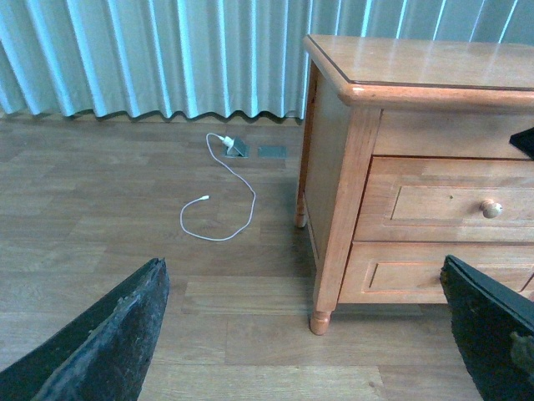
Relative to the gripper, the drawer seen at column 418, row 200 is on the right.
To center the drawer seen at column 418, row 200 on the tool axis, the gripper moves 0.212 m to the right and 0.165 m down.
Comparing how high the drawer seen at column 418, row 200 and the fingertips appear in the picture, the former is higher.
